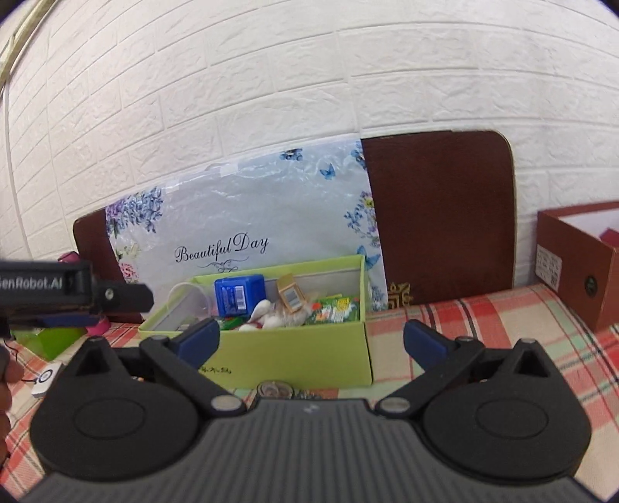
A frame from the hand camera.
camera to the plaid cloth seen at (532,311) distance pls
In millimeters, please. Leave out the unit.
295
I'd like to know the width of the blue box seen at (237,296). In millimeters, please. Leave out the unit.
70
Using depth, how far is the green box seen at (308,357) from the blue box seen at (237,296) in millimeters? Leave out the unit.
151
Which one is more in the foreground, the blue box seen at (237,296) or the green box seen at (308,357)?
green box
